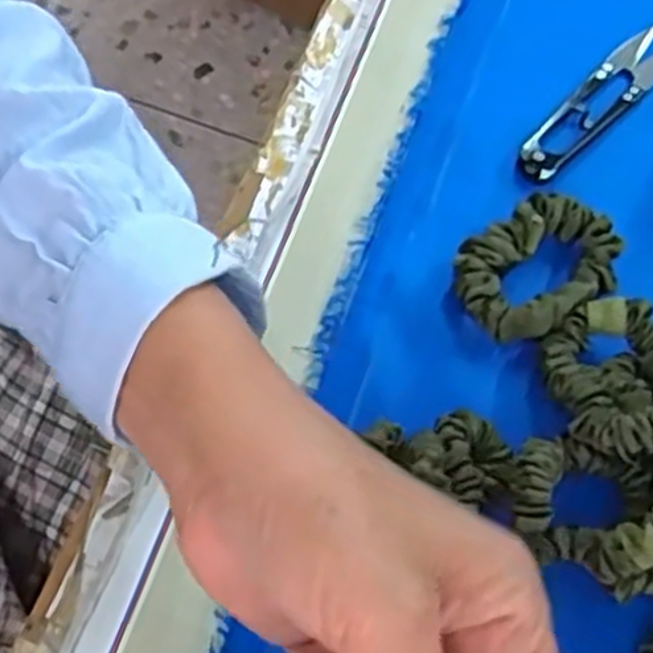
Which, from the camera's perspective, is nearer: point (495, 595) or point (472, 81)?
point (495, 595)

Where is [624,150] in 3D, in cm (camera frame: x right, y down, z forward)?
(12.7, -7.6, 41.4)

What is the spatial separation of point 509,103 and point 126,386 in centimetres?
22.9

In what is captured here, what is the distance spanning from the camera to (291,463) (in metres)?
0.225

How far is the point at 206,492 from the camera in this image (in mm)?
237

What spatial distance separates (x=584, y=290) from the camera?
36.4 cm

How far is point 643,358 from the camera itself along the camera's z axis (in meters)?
0.350

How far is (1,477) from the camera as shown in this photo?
1.264ft

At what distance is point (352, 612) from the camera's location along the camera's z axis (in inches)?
8.36

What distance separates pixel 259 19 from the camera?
4.229 ft

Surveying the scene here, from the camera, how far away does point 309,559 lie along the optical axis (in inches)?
8.50

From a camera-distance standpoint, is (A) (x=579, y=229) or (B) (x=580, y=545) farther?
(A) (x=579, y=229)

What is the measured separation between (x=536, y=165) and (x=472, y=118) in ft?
0.116

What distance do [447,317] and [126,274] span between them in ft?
0.504

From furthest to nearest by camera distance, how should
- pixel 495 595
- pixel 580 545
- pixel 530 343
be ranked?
pixel 530 343 > pixel 580 545 > pixel 495 595

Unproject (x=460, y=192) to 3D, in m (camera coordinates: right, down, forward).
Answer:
(0.054, -0.055, 0.386)

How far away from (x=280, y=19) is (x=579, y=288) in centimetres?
101.7

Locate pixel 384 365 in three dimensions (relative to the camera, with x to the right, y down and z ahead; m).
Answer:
(0.021, 0.016, 0.360)

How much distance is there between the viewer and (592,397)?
0.333 m

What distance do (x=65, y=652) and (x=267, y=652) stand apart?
70 mm

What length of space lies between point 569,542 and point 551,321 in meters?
0.084

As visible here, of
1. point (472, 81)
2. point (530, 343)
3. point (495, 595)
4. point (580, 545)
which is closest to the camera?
point (495, 595)
